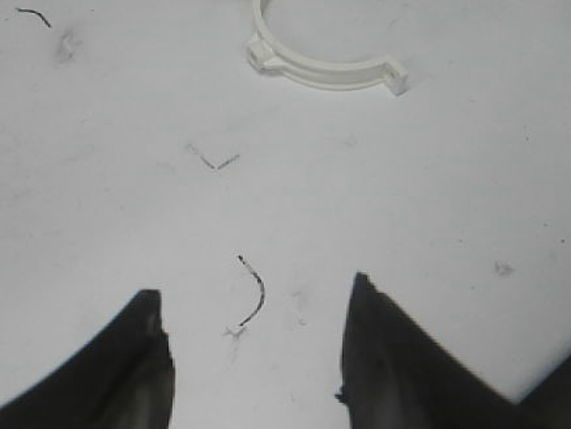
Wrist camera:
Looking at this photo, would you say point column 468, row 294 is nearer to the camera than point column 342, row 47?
yes
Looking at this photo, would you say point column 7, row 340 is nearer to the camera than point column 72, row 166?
yes
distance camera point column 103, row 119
41.3 centimetres
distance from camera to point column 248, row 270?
36.2 centimetres
